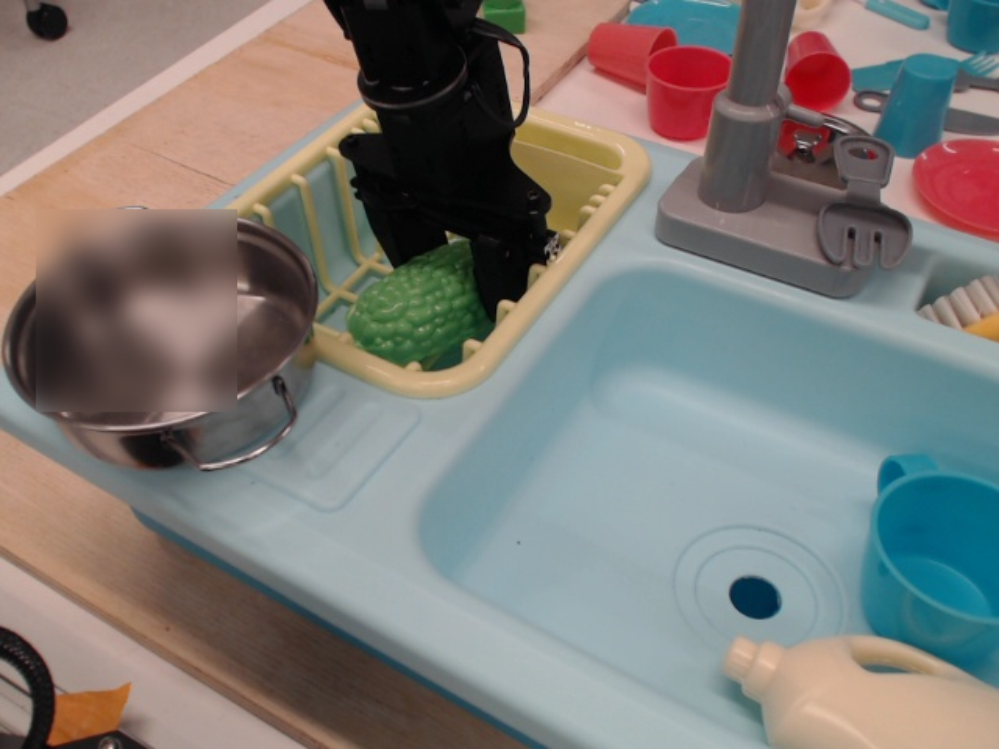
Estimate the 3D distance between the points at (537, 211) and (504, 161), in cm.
3.3
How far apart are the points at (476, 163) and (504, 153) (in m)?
0.013
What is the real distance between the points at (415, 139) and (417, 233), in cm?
7.4
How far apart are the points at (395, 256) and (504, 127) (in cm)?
7.7
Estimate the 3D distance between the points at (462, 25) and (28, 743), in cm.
25.2
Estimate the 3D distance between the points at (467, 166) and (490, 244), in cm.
3.1
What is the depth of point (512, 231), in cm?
36.9
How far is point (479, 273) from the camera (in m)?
0.383
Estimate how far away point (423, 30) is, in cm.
31.0
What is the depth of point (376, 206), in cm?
39.2
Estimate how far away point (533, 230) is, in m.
0.361
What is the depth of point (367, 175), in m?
0.405
